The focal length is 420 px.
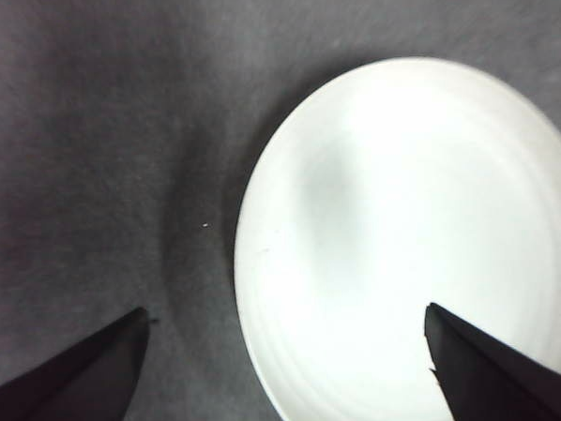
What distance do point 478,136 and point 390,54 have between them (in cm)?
6.5

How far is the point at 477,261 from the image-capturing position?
0.23m

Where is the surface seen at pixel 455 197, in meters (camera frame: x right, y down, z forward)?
(0.095, -0.007, 0.229)

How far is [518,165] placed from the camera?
0.761ft

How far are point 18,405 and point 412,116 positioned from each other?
205 millimetres

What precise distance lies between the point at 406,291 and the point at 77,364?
0.547ft

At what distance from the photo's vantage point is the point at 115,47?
0.20 m

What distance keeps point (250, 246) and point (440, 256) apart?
0.10 m

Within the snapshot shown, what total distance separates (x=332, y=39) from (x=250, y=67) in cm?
4.9

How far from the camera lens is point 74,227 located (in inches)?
7.18

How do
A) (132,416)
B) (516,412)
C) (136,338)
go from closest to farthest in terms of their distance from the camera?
(516,412) → (136,338) → (132,416)

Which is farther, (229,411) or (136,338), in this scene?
(229,411)

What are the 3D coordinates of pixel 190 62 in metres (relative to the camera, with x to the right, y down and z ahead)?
(-0.042, -0.070, 0.204)

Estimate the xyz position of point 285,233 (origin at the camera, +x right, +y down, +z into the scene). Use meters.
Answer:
(0.002, 0.011, 0.201)

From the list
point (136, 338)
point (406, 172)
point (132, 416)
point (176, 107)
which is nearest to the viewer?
point (136, 338)

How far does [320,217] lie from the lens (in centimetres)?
21.0

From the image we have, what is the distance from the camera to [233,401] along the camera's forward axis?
19.1 centimetres

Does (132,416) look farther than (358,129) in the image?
No

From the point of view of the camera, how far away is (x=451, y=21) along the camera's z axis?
24.7 cm

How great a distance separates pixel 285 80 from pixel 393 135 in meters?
0.06

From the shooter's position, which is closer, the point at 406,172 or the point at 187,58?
the point at 187,58

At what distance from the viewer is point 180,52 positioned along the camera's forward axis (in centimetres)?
20.3

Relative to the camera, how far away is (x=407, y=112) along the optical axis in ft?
0.73
